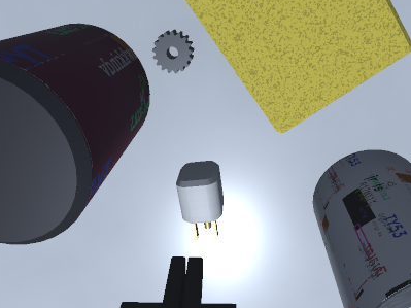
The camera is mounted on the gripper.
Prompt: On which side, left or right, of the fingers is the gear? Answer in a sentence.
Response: Relative to my fingers, the gear is on my left.

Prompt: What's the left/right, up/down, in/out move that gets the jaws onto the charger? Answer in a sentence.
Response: In gripper coordinates, the offset from the fingertips to the charger is 0.3 centimetres right, 0.1 centimetres up and 7.7 centimetres forward.

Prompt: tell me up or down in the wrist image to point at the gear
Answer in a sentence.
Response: In the wrist camera image, pointing straight at the gear requires the gripper to move up.

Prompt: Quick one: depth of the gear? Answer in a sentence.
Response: The gear sits 21.7 centimetres from the camera.

